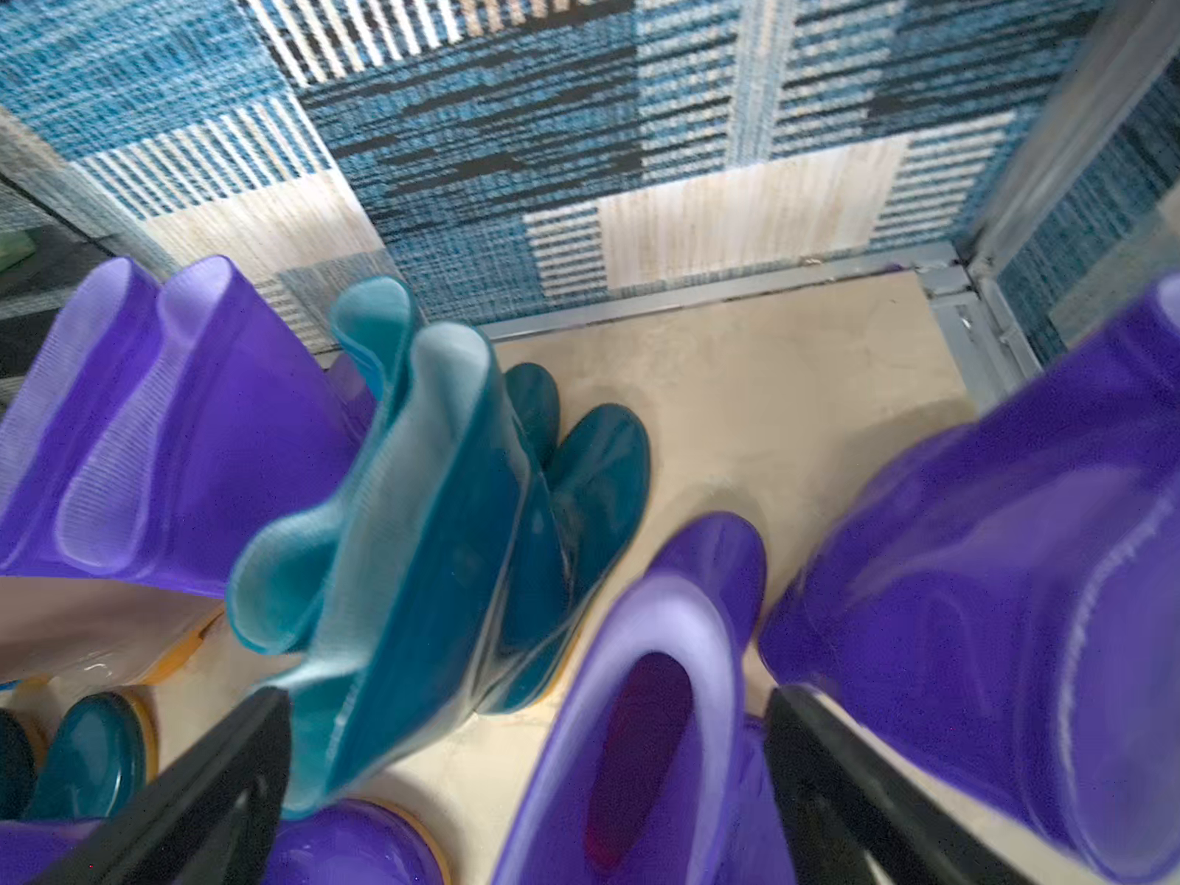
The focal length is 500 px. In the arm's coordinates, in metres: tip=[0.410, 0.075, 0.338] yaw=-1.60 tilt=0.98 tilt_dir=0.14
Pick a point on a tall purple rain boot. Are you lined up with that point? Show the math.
Tall purple rain boot: at (1011, 613)
Going straight down, the gripper lands at: (630, 725)
Offset right in the image ≈ 0.128 m
Offset up in the image ≈ 0.029 m
Image right, in the arm's axes = (cos(yaw), sin(yaw)) = (cos(-1.60), sin(-1.60)) = (-0.029, -1.000)
Image up, in the arm's axes = (-sin(yaw), cos(yaw)) = (1.000, -0.029)
Move = offset right * image right + offset up * image up = 0.128 * (-0.029, -1.000) + 0.029 * (1.000, -0.029) = (0.025, -0.129) m
Target = tip + move = (0.410, 0.075) + (0.025, -0.129) = (0.435, -0.054) m
Length of the move = sqrt(0.025^2 + (-0.129)^2) = 0.131 m
Lined up (within 0.02 m)? 0.131 >= 0.02, so no
